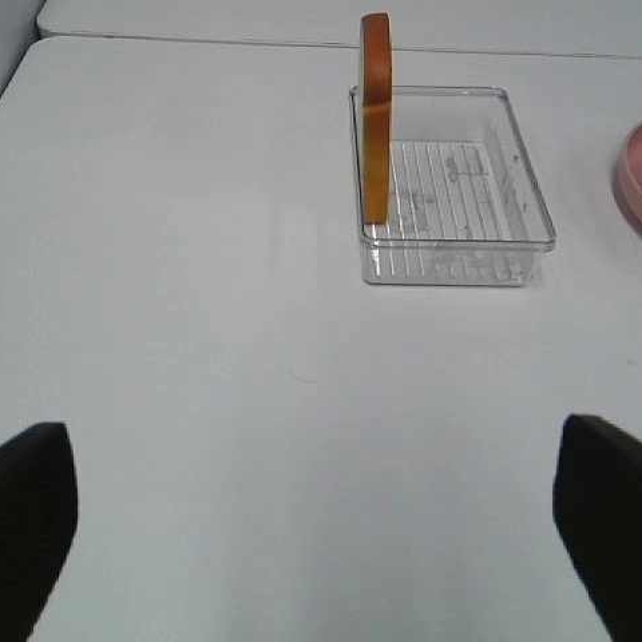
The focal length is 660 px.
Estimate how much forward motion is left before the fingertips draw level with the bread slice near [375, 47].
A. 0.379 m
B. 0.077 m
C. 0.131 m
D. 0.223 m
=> A.
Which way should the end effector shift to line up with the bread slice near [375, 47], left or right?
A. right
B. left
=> A.
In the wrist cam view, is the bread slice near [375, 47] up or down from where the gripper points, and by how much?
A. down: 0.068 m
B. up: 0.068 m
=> B.
